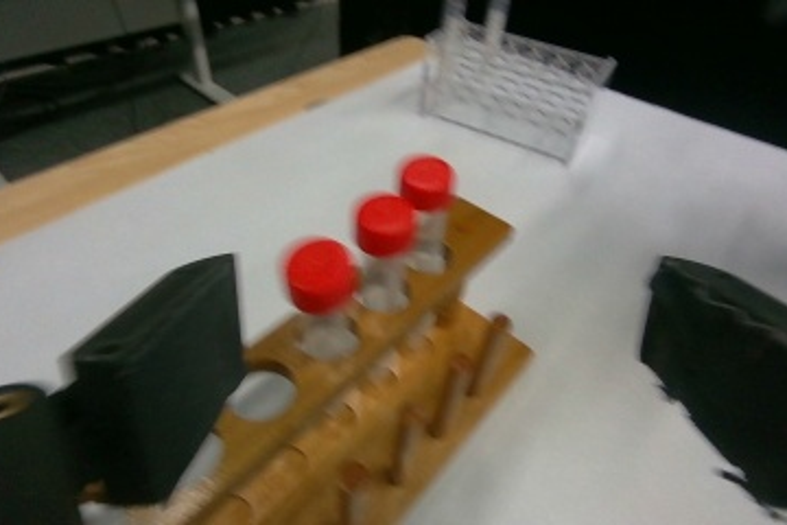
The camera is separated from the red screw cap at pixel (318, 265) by 0.13 m.
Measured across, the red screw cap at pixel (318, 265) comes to 0.02 m.
